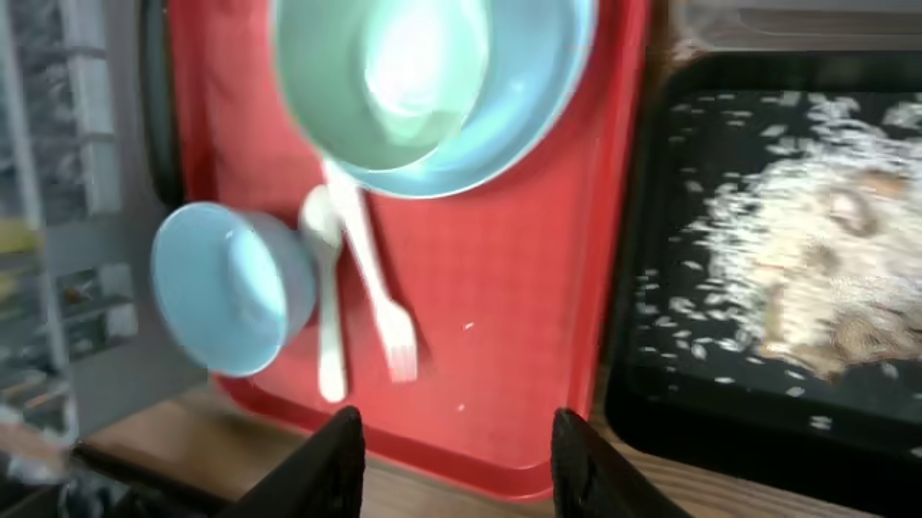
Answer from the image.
Operator: Quick one: lateral offset from the jaws to the spoon at (x=319, y=220)? (in centimetres)
Robot: Left 9 centimeters
Operator: How far forward along the approach axis does the black tray at (x=731, y=429) sit relative to the gripper's fingertips? (in centimetres)
Robot: ~11 centimeters
Operator: the red tray at (x=497, y=251) less than 30 centimeters from the end effector fingertips
Yes or no?
Robot: Yes
Operator: how much do we shift the wrist sideways to center the fingers on the black tray at (x=731, y=429)
(in centimetres)
Robot: Right 14 centimeters
Operator: How much more must the gripper move forward for its fingers to be level with the spoon at (x=319, y=220)? (in centimetres)
Robot: ~22 centimeters
